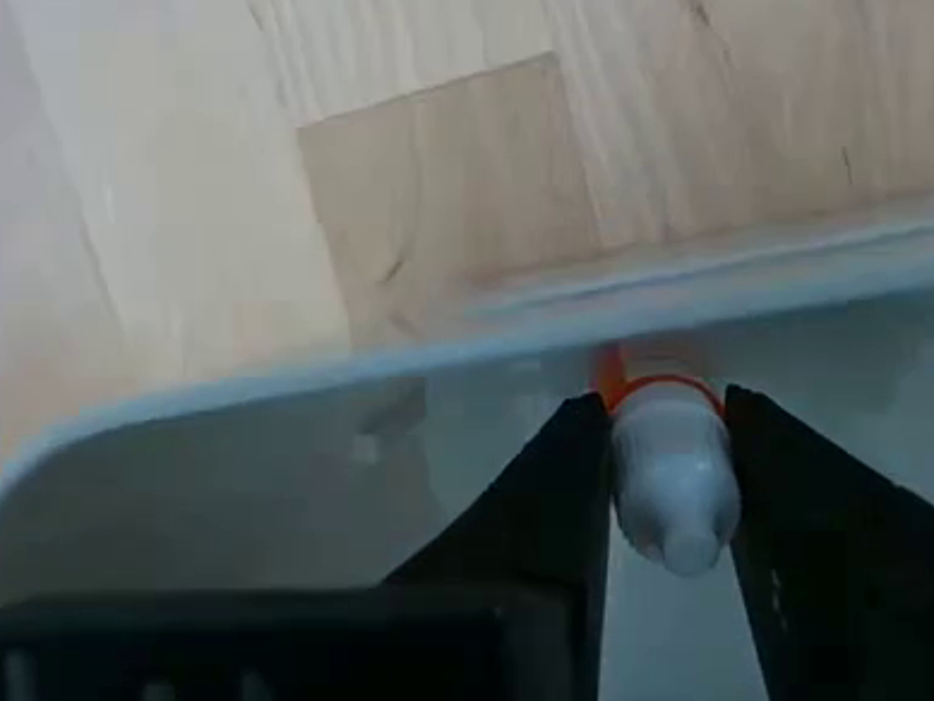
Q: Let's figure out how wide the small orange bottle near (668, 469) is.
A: 0.014m
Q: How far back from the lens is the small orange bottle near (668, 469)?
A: 0.084m
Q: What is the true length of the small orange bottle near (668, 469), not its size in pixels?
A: 0.026m
